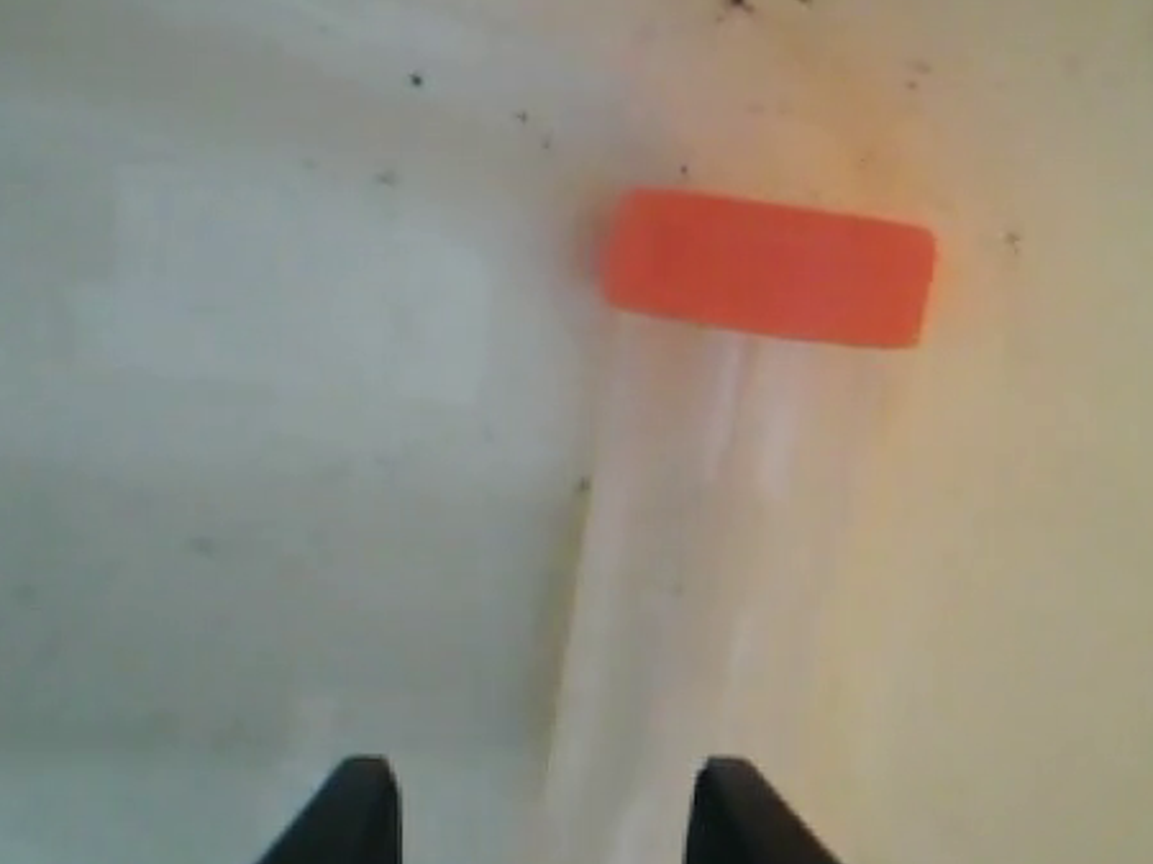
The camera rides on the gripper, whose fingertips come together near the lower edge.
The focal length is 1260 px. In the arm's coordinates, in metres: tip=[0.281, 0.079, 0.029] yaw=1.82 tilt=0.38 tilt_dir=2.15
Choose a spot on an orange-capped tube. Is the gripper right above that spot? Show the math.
Orange-capped tube: pixel (641, 598)
Going straight down, the gripper lands at: (454, 726)
Offset right in the picture ~ 0.023 m
Offset up in the picture ~ 0.014 m
Picture right, in the arm's axes = (cos(yaw), sin(yaw)) = (cos(1.82), sin(1.82)) = (-0.247, 0.969)
Picture up, in the arm's axes = (-sin(yaw), cos(yaw)) = (-0.969, -0.247)
Move = offset right * picture right + offset up * picture up = 0.023 * (-0.247, 0.969) + 0.014 * (-0.969, -0.247) = (-0.019, 0.019) m
New position = tip + move = (0.281, 0.079) + (-0.019, 0.019) = (0.262, 0.098) m
Length of the move = sqrt((-0.019)**2 + 0.019**2) = 0.027 m
Lined up (within 0.02 m)? 0.027 >= 0.02, so no
